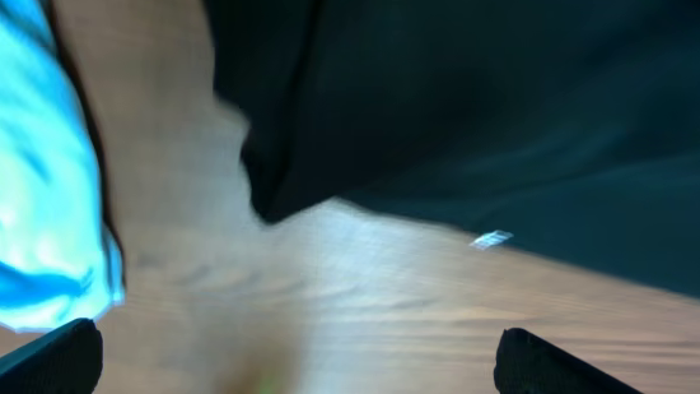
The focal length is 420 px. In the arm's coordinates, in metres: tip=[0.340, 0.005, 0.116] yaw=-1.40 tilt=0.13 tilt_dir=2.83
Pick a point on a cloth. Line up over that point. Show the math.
Cloth: at (1, 235)
Spot straight below the gripper: (316, 126)
Offset right in the image ≈ -0.166 m
Offset up in the image ≈ -0.058 m
Image right, in the arm's axes = (cos(yaw), sin(yaw)) = (cos(-1.40), sin(-1.40)) = (0.170, -0.985)
Image up, in the arm's axes = (-sin(yaw), cos(yaw)) = (0.985, 0.170)
Move = offset right × image right + offset up × image up = -0.166 × (0.170, -0.985) + (-0.058) × (0.985, 0.170) = (-0.085, 0.154) m
New position = tip + move = (0.340, 0.005) + (-0.085, 0.154) = (0.255, 0.159) m
Length of the move = √((-0.085)² + 0.154²) = 0.176 m
Lined up before the move (within 0.02 m)? 0.176 ≥ 0.02, so no
